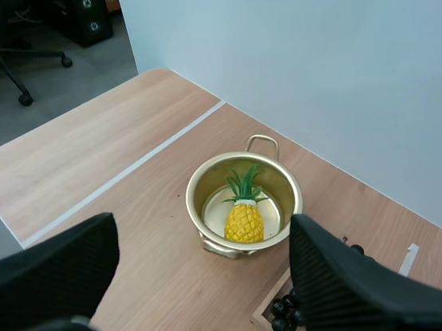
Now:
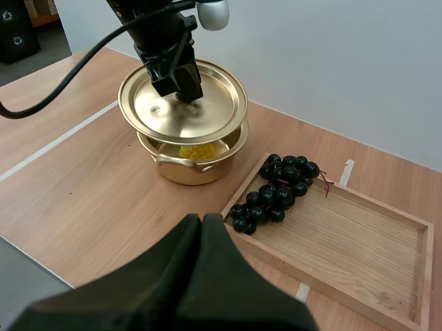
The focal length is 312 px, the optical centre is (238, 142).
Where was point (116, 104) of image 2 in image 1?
[169, 144]
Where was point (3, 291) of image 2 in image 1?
hidden
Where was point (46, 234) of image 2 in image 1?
hidden
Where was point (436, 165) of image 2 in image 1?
out of view
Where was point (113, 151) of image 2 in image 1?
[162, 201]
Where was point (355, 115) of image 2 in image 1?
[428, 194]
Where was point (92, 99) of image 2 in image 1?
[149, 133]
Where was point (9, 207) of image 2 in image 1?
hidden
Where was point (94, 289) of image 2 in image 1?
on the gripper
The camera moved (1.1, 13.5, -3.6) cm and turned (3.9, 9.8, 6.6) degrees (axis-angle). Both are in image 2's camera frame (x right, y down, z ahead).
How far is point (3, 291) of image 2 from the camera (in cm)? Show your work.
Match in image 1: hidden, so can't triangulate
Depth ≈ 99.9 cm
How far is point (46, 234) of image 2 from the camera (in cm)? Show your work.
Match in image 1: hidden, so can't triangulate
Depth ≈ 39.3 cm
